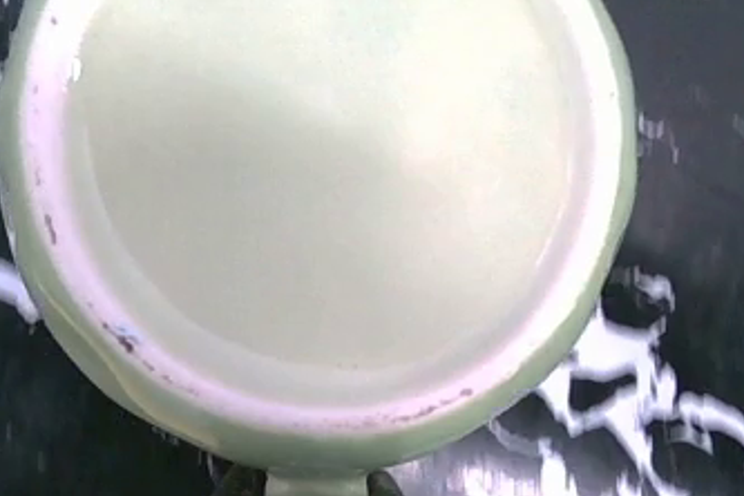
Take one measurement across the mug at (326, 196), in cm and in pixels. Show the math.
Physical span ≈ 7.7 cm
Opposite edges: (82, 369), (599, 4)
Span in the image = √((599 - 82)² + (369 - 4)²) = 633 px
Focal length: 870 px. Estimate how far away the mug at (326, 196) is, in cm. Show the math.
Depth = focal length · physical span / span in the image = 870 · 7.7 / 633 = 10.6 cm
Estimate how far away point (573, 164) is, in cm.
10.5
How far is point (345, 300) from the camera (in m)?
0.103
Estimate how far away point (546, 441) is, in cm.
20.0
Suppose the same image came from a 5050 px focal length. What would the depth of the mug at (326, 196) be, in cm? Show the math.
Depth = focal length · physical span / span in the image = 5050 · 7.7 / 633 = 61.4 cm
